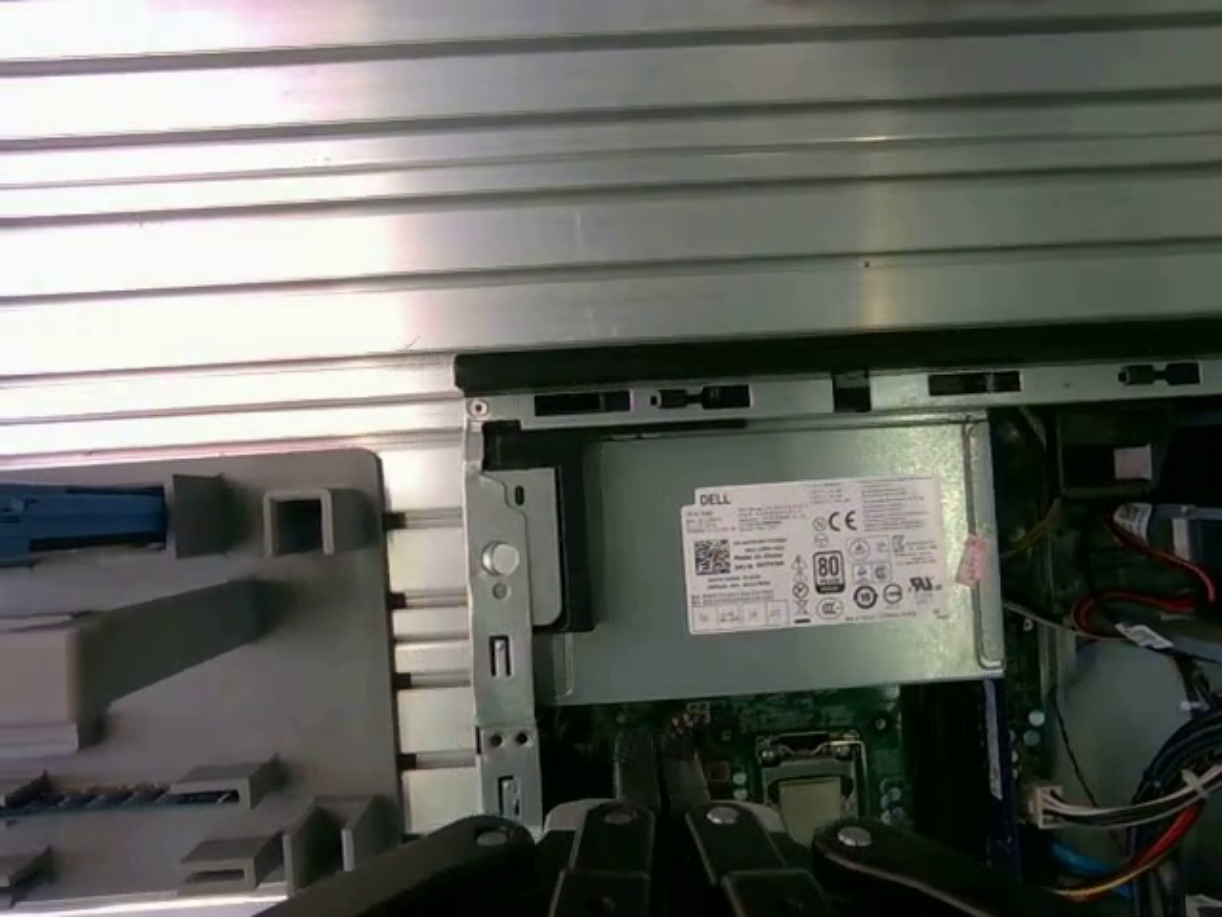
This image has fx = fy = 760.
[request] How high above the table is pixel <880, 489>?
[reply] 0.153 m
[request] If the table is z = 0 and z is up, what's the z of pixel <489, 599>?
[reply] 0.165 m
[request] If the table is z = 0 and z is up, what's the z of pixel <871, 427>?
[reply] 0.153 m
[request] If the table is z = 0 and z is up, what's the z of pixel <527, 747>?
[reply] 0.164 m
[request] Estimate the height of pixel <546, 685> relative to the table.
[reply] 0.153 m
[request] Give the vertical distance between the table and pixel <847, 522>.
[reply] 0.152 m
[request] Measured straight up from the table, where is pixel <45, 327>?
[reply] 0.000 m
